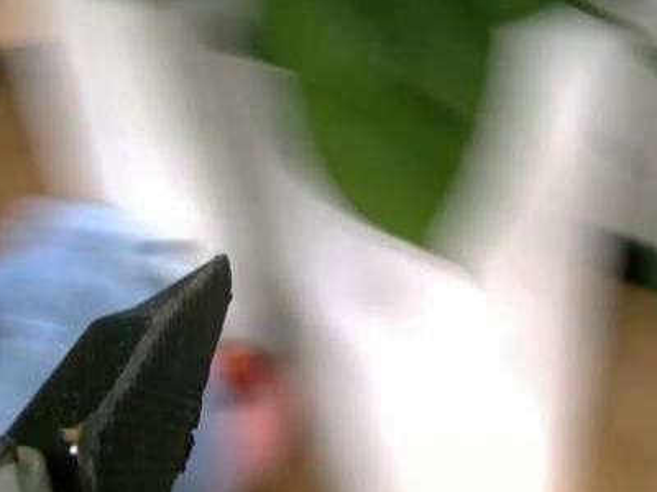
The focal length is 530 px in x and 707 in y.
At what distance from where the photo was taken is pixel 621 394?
612mm

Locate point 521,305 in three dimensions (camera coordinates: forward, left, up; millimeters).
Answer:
(394, -151, -35)

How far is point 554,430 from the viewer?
0.443m

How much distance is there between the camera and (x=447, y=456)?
486 millimetres

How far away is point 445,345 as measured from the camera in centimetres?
43.2

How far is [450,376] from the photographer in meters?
0.444

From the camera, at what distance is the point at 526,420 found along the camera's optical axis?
0.439m

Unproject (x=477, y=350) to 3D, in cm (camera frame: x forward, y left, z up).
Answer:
(42.3, -12.4, -6.5)

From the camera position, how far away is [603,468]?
596 mm

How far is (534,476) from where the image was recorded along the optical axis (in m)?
0.463

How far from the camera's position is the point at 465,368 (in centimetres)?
43.4
